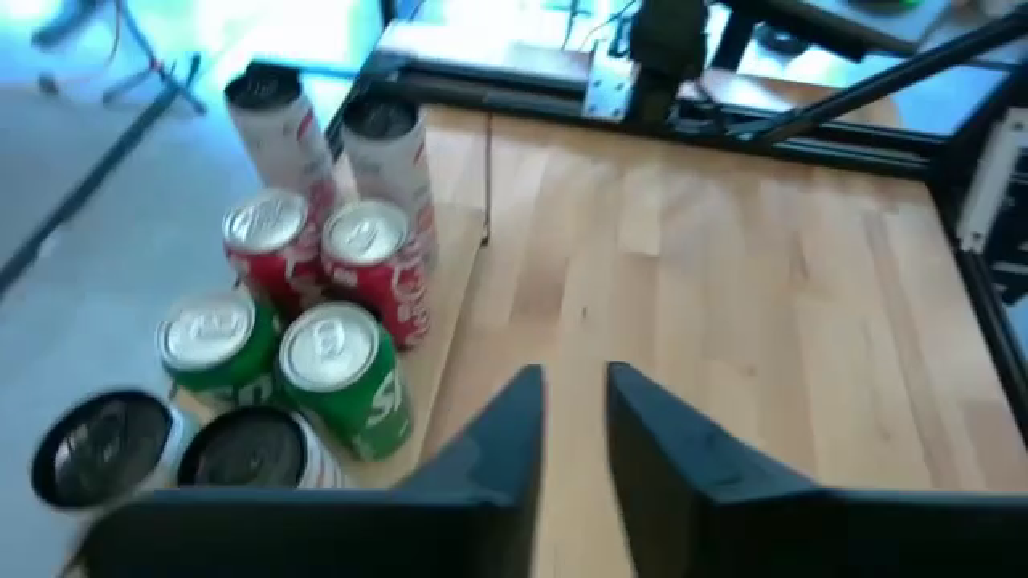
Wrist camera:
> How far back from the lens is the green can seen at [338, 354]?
29.4 cm.
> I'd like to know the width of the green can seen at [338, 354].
5.7 cm.
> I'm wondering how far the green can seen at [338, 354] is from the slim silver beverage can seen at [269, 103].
19.9 cm.
